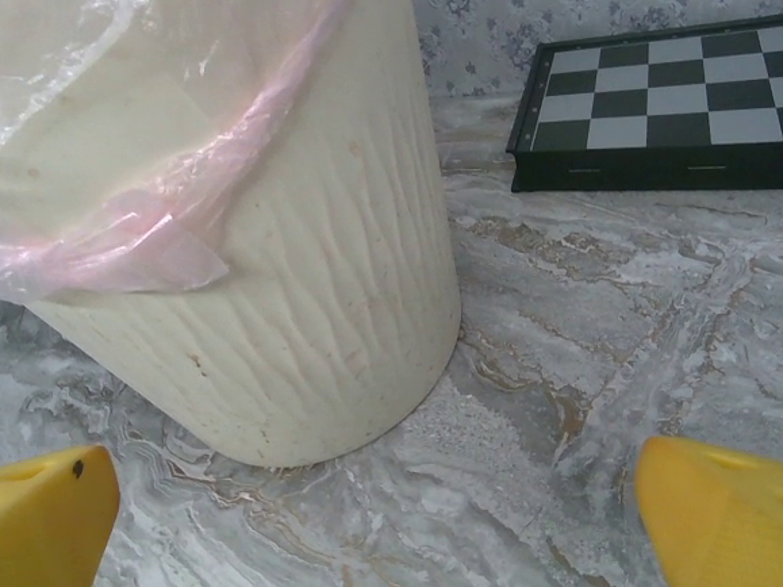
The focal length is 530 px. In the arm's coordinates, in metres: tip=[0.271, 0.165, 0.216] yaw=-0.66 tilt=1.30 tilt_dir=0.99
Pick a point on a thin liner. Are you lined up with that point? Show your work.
Thin liner: pixel (141, 227)
Going straight down, the gripper lands: below the image
Gap right in the image: about -0.068 m
Gap up in the image: about 0.081 m
Image right, in the arm's axes = (cos(yaw), sin(yaw)) = (cos(-0.66), sin(-0.66)) = (0.790, -0.613)
Image up, in the arm's axes = (-sin(yaw), cos(yaw)) = (0.613, 0.790)
Move = gap right * image right + gap up * image up = -0.068 * (0.790, -0.613) + 0.081 * (0.613, 0.790) = (-0.004, 0.106) m
New position = tip + move = (0.271, 0.165) + (-0.004, 0.106) = (0.267, 0.271) m
Distance to move = sqrt((-0.004)^2 + 0.106^2) = 0.106 m
Lined up (within 0.02 m)? 0.106 >= 0.02, so no
